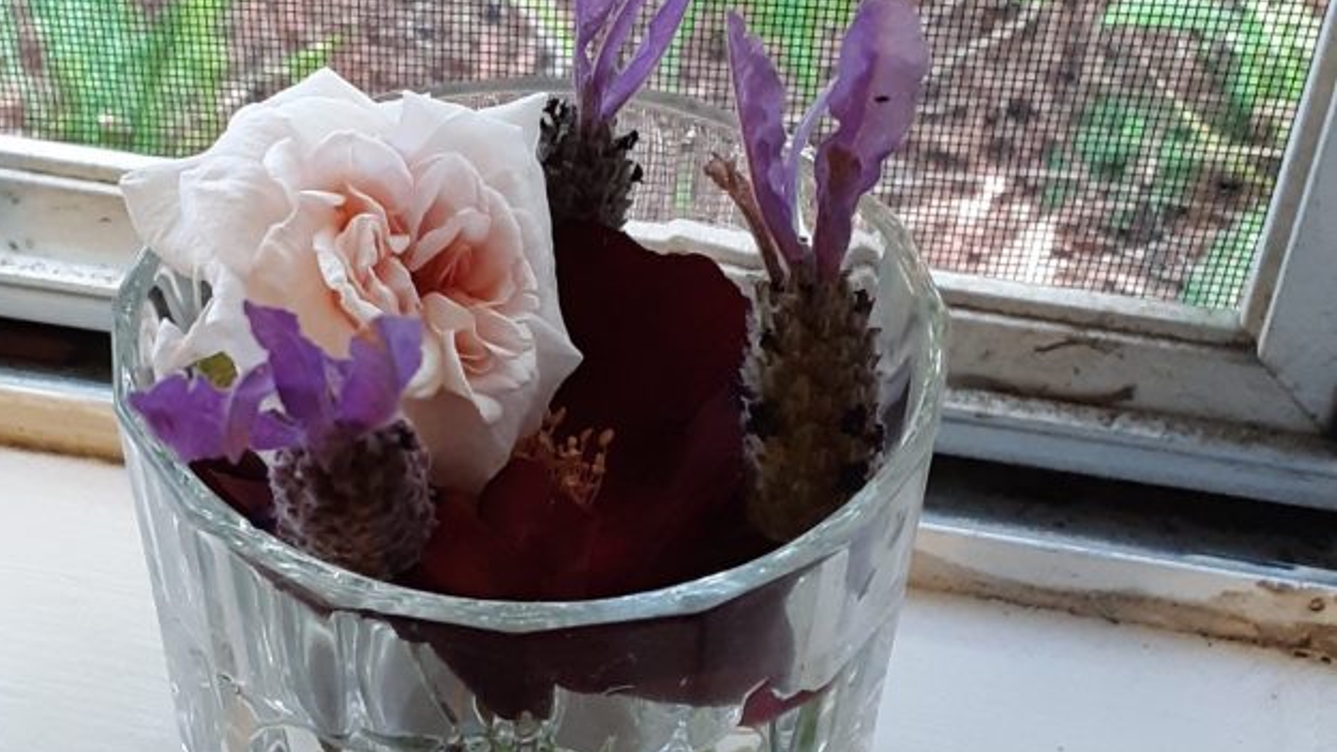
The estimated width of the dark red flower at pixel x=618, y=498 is 4.4 cm.
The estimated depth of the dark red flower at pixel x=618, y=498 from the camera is 29.8 cm.
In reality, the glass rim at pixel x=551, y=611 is 7.0 cm wide.
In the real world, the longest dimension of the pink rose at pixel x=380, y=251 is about 4.5 cm.
